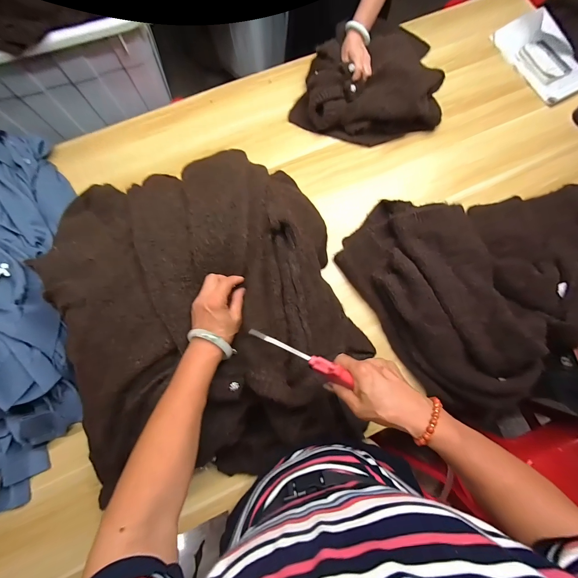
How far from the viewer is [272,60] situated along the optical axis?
47.55 inches

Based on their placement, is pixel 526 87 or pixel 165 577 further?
pixel 526 87

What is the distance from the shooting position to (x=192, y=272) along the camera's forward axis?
0.428m

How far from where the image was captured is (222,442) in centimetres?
46.0

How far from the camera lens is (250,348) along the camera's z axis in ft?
1.374

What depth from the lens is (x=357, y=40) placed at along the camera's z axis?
2.119 ft

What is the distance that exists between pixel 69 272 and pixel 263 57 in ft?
4.259

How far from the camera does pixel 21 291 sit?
0.526 metres

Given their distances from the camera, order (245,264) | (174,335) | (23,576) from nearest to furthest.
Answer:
(174,335) → (245,264) → (23,576)

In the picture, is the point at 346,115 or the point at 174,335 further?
the point at 346,115

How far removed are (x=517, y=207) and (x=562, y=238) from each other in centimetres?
12.4

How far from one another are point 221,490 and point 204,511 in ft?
0.143

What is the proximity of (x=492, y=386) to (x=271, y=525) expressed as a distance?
48.7cm

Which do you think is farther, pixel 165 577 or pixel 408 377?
pixel 408 377

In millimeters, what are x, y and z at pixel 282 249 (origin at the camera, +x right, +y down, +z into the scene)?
(-11, -69, 464)

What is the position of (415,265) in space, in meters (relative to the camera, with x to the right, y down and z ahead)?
(0.277, -0.051, 0.579)

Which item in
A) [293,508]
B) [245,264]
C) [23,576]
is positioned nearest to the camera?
[293,508]

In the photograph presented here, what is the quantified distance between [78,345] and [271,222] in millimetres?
346

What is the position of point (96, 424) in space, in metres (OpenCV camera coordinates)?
(-0.296, 0.208, 0.407)

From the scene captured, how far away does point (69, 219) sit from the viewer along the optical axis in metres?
0.562

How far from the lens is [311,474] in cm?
34.1

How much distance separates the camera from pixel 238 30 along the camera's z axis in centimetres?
116.8

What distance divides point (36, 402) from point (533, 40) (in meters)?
1.556
